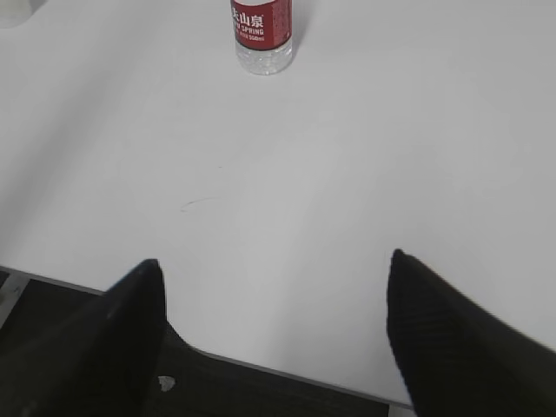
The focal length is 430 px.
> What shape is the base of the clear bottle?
Round
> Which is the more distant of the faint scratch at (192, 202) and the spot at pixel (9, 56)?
That's the spot at pixel (9, 56).
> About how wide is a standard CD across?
About 12 cm
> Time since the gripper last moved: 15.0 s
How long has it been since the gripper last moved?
15.0 s
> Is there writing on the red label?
Yes, the red label has white writing on it.
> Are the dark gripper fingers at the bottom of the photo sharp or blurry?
Somewhat blurry
